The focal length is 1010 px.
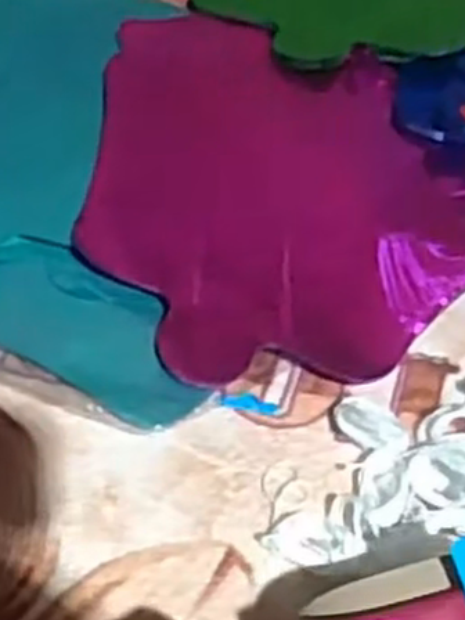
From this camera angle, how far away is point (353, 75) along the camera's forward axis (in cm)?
60.9

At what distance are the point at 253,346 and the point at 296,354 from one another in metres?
0.020

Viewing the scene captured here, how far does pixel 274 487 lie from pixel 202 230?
0.138 m

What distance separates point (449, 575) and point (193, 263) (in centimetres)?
20.1

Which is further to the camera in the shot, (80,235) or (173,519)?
(80,235)

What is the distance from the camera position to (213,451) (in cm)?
44.2

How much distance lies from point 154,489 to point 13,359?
97mm

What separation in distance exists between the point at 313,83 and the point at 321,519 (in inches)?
11.03

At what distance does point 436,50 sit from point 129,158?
0.683ft

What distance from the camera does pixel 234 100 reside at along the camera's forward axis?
570mm

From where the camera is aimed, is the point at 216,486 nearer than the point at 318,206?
Yes

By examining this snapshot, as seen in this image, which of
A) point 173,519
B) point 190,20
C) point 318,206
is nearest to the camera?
point 173,519

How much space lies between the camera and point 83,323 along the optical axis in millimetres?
473

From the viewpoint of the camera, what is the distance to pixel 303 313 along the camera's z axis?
48.0 cm

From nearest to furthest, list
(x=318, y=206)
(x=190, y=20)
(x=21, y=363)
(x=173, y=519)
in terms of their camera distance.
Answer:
(x=173, y=519) → (x=21, y=363) → (x=318, y=206) → (x=190, y=20)

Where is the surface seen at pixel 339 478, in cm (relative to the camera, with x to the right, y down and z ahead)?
(4.6, 7.3, 43.7)

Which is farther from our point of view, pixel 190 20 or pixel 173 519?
pixel 190 20

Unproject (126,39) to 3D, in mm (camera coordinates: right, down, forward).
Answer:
(-62, -155, 605)

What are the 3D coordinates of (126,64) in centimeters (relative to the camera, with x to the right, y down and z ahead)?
(-6.0, -13.6, 58.5)

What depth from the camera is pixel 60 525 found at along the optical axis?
16.16 inches

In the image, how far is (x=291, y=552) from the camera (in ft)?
1.345

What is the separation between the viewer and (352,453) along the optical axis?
44.7cm

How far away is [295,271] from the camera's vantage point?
19.58 inches
